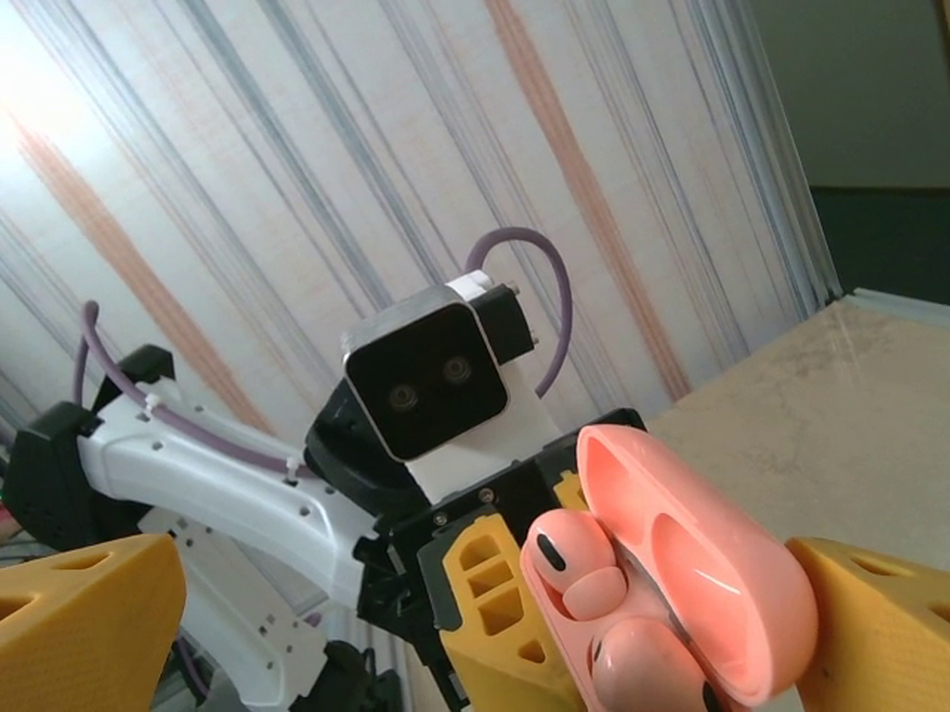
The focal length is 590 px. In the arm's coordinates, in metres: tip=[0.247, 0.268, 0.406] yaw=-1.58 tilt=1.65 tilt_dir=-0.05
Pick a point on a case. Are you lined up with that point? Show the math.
Case: pixel (713, 571)
Spot straight below the gripper: (565, 700)
Gap right in the picture ≈ 0.033 m
Gap up in the picture ≈ -0.010 m (measured in the arm's xy plane; from this camera angle, the point appears above the landing spot)
Picture right, in the arm's axes = (cos(yaw), sin(yaw)) = (cos(-1.58), sin(-1.58)) = (-0.009, -1.000)
Picture up, in the arm's axes = (-sin(yaw), cos(yaw)) = (1.000, -0.009)
Move = gap right * picture right + gap up * picture up = 0.033 * (-0.009, -1.000) + (-0.010) * (1.000, -0.009) = (-0.010, -0.033) m
Goal = tip + move = (0.247, 0.268) + (-0.010, -0.033) = (0.237, 0.235) m
Distance to move = sqrt((-0.010)^2 + (-0.033)^2) = 0.034 m
Lined up (within 0.02 m)? 0.034 >= 0.02, so no
